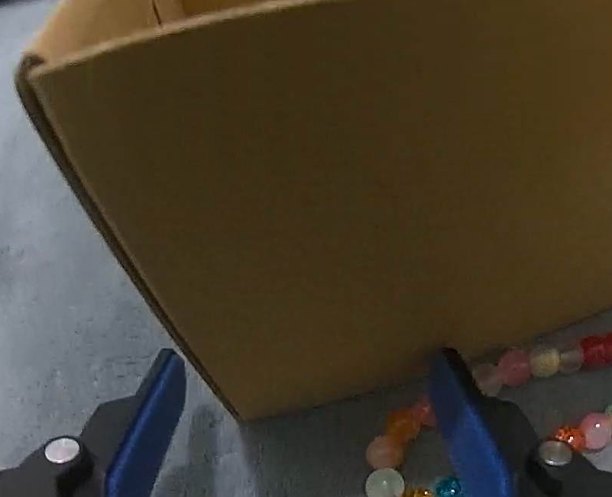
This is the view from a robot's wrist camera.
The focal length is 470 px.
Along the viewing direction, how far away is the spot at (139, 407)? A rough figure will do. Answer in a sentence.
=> It's 90 mm away.
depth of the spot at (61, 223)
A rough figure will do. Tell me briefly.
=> Roughly 197 mm from the viewpoint.
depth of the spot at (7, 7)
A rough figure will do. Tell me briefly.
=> Somewhere near 520 mm.
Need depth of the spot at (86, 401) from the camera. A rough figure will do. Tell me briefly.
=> 136 mm or so.
